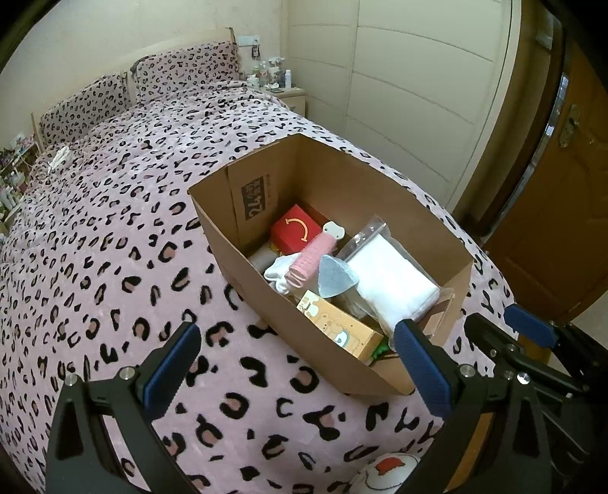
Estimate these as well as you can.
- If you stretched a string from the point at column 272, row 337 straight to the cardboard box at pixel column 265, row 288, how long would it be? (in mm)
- 140 millimeters.
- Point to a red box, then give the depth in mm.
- column 294, row 230, 288 millimeters
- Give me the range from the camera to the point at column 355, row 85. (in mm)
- 1027 millimeters.
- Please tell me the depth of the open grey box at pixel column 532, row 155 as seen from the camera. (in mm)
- I don't see an open grey box.
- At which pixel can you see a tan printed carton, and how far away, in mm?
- column 338, row 326, 193 millimeters
